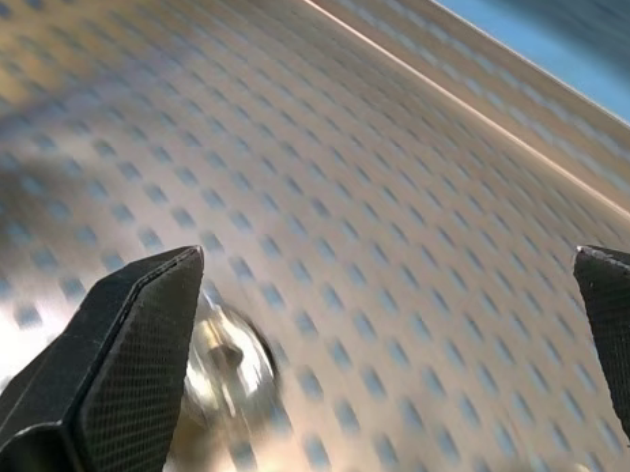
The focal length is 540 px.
How far from the camera would you say the surface at [320, 203] is, in mm? No need to be exact. 213
Please report the distance between the lens and the roller seen at [225, 363]. [mm] No need to be exact. 160
distance the surface at [370, 430] and the roller seen at [225, 363]
[mm] No need to be exact. 49
What is the depth value of the surface at [148, 302], in mm? No need to be exact. 77
From the camera, how far is the surface at [221, 346], in mm? No need to be exact. 163
Estimate the distance from the camera to the surface at [206, 94]. [mm] No need to be exact. 234
closest to cam between the surface at [127, 445] and the surface at [70, 215]? surface at [127, 445]
